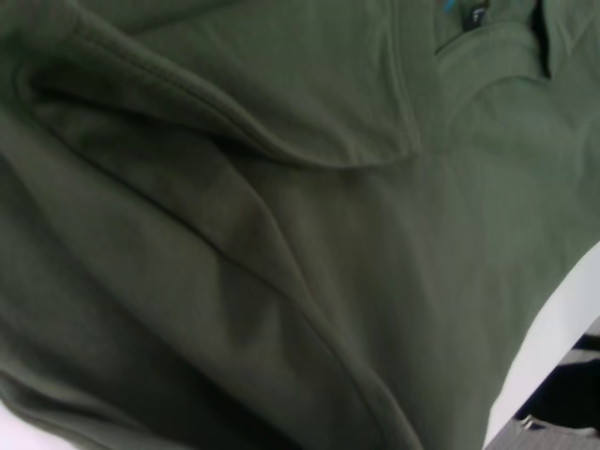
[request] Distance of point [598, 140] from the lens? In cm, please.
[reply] 40.8
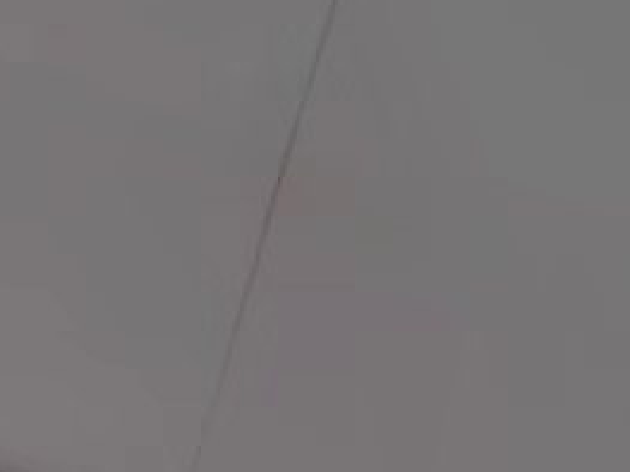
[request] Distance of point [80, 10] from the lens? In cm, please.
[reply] 109.8
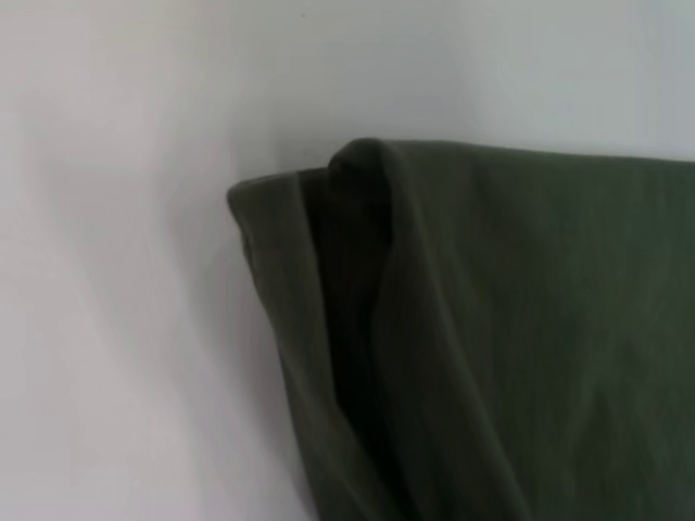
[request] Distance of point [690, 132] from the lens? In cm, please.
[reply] 32.1
